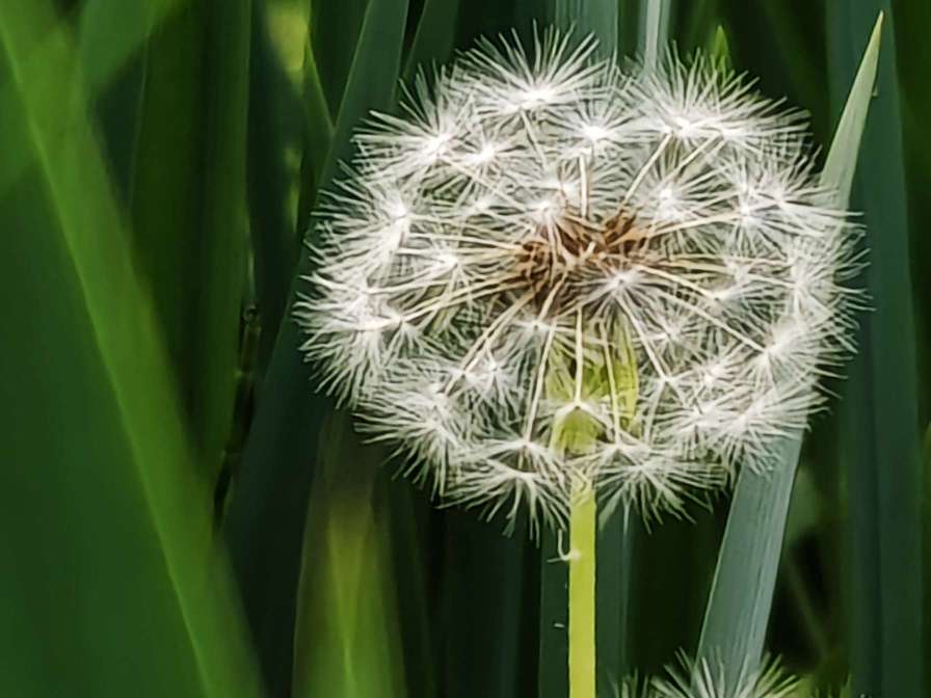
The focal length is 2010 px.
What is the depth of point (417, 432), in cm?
17.0
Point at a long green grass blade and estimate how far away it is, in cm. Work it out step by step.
Pixel: (771, 490)
Edge pixels: (729, 682), (875, 33)
Span in pixels = sqrt((875 - 729)**2 + (682 - 33)**2) = 665 px
Real span ~ 5.5 cm
Distance = focal length * real span / span in pixels = 2010 * 5.5 / 665 = 16.6 cm
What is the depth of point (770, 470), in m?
0.167
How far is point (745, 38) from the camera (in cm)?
21.4
